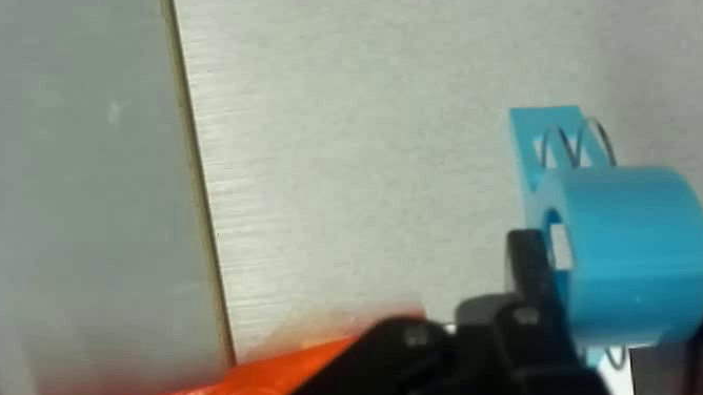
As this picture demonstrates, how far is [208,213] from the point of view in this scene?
0.35m

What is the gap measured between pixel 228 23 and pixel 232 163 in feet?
0.20

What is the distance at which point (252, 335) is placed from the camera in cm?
35.4

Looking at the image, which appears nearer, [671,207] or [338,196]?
[671,207]

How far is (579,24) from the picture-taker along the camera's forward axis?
0.32m

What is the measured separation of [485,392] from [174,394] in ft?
0.81

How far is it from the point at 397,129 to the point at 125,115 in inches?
4.67

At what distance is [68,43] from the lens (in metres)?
0.35

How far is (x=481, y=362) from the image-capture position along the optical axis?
0.12 metres

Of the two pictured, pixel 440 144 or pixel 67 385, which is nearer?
pixel 440 144

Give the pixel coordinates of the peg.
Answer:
[641,253]

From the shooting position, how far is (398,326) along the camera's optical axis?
122mm

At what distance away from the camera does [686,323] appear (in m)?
0.13

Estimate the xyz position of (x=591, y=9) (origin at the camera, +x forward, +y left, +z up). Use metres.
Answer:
(0.315, -0.101, 0.079)

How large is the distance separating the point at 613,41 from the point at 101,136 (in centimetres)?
22.5

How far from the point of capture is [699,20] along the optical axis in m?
0.31

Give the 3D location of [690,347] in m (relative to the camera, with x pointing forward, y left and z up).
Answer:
(0.131, -0.060, -0.027)

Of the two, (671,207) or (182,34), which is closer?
(671,207)
